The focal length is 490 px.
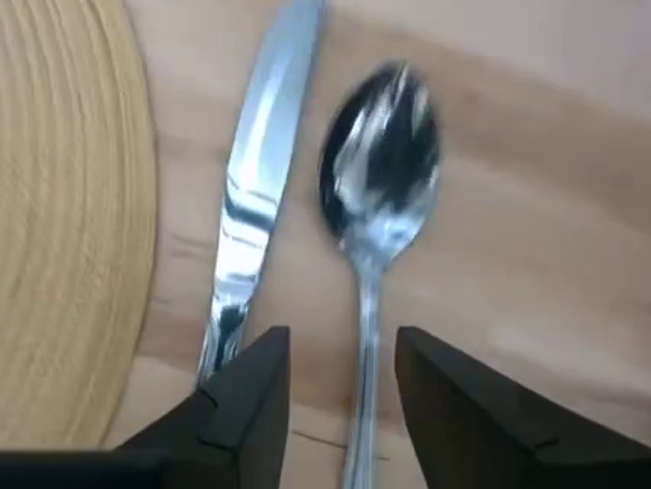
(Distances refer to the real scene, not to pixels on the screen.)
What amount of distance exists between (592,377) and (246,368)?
5.32 inches

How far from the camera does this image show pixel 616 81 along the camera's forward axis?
0.181m

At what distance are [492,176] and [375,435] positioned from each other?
0.093m

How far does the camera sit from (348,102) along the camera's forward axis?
158 millimetres

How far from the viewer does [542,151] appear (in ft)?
0.568

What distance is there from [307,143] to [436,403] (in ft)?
0.327

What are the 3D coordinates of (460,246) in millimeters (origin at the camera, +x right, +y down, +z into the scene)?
(44, 1, 164)

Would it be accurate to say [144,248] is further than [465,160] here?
No

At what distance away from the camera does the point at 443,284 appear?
0.161m

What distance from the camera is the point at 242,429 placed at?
6.0cm

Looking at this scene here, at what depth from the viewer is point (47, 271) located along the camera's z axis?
0.140 meters

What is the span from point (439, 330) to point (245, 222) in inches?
2.78

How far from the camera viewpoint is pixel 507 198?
0.554 feet

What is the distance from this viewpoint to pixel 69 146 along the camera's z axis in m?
0.145

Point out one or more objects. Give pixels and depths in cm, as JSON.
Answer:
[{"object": "spoon", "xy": [381, 135], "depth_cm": 15.4}, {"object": "knife", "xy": [257, 196], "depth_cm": 15.1}]

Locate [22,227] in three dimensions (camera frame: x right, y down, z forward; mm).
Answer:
(-90, -5, 140)
